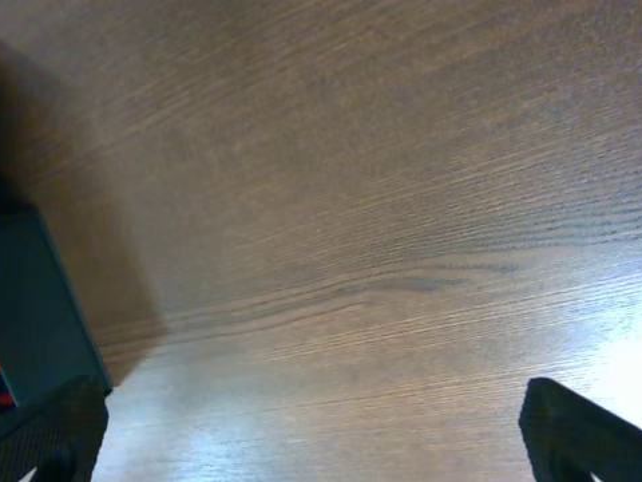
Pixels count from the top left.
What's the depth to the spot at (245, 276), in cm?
Maybe 33.5 centimeters.
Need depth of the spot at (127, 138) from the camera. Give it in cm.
Estimated at 33.1 centimeters.
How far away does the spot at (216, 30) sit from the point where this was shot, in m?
Roughly 0.290 meters from the viewpoint.
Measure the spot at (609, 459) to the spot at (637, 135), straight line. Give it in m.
I'd say 0.237 meters.
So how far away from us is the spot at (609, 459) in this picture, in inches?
About 2.7 inches.
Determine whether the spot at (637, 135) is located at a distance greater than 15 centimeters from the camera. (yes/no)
Yes
